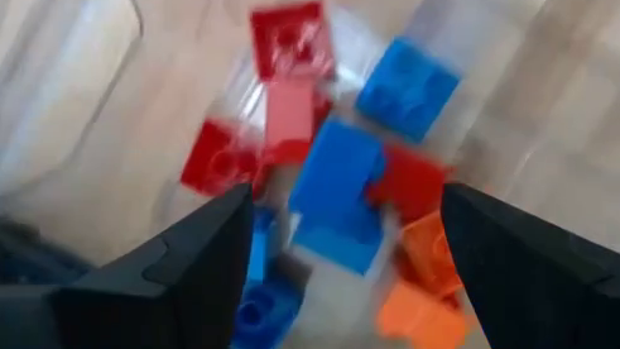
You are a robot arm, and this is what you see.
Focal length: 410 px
After a quarter turn clockwise of the image, which of the small blue brick at (411,85) or the red block at (291,27) lies closer to the right edge? the red block
To drag a cursor across this photo from the red block at (291,27) to the small blue brick at (411,85), which way would you move the mouse, right or left? right
If a sideways scanning beam hits the small blue brick at (411,85) after the red block at (291,27), is it travelling toward the right or left? right
